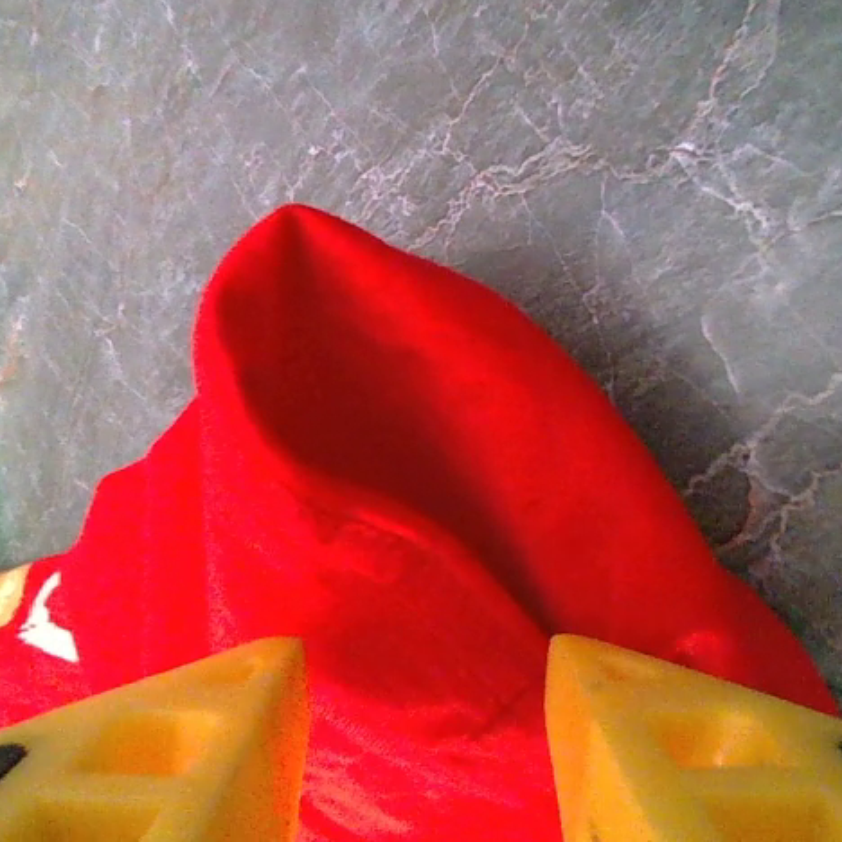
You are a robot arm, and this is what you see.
Query: how far should the hand go to the side and up or down to be in front of the cloth at pixel (394, 483)
Measure in cm.
Result: 0.5 centimetres left; 1.9 centimetres up.
Query: How far into the scene is the cloth at pixel (394, 483), counting from the camera?
[a] 3.4 centimetres
[b] 5.8 centimetres
[c] 2.0 centimetres
[d] 10.0 centimetres
Result: d
